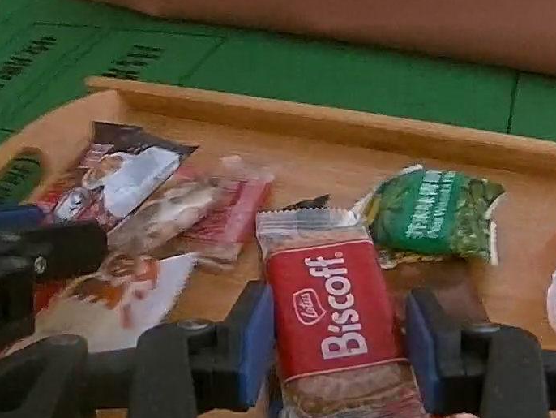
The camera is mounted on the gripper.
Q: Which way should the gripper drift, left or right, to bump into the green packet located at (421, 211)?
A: Right.
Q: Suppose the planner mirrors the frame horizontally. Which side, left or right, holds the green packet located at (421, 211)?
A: Left.
